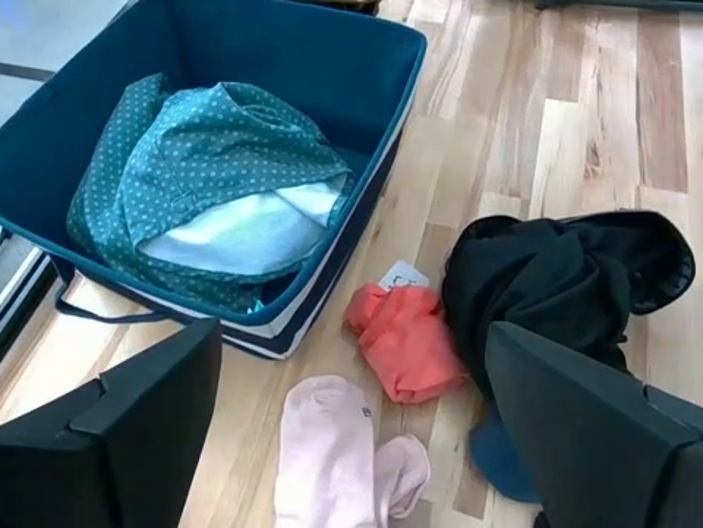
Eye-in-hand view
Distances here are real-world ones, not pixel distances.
The vector from pixel x=564, y=354 to pixel x=621, y=272 has a length of twenty-five centimetres.
The camera sees pixel x=621, y=272 at a depth of thirty-one centimetres.
Pixel x=66, y=176 sits forty-one centimetres from the camera.
